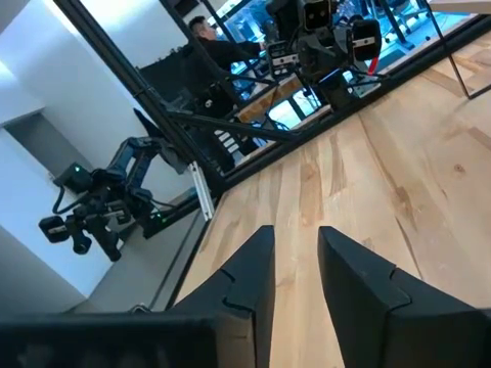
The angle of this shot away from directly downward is 73°.
